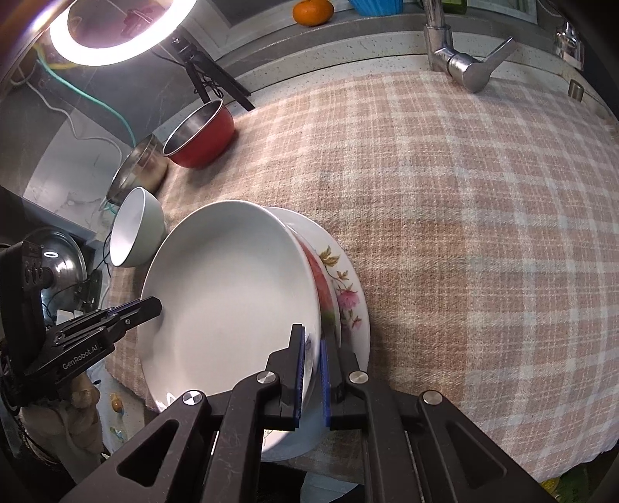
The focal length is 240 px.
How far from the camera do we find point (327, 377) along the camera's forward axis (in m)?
0.078

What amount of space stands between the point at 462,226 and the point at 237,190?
0.222 m

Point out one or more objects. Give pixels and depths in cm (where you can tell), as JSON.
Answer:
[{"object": "white plate", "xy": [231, 302], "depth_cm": 17.0}, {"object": "ring light", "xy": [115, 27]}]

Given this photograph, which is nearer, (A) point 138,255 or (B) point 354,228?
(B) point 354,228

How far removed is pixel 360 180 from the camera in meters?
0.191

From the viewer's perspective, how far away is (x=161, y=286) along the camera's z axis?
0.189 metres

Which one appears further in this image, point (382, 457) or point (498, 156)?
point (498, 156)

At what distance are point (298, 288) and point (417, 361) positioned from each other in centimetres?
9.3

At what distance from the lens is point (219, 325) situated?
171 millimetres

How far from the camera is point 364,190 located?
0.187 meters

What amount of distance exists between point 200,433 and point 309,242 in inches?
5.18

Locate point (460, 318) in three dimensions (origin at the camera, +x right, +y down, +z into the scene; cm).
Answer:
(10.0, 3.3, 13.4)

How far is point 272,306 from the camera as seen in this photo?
0.152 m

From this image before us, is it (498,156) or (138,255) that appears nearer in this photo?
(498,156)

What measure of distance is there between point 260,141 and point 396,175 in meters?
0.176

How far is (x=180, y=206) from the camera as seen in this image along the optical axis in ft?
0.944

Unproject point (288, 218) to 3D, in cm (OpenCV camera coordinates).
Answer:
(-1.6, -3.7, 17.3)

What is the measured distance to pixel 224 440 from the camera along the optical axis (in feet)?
0.154
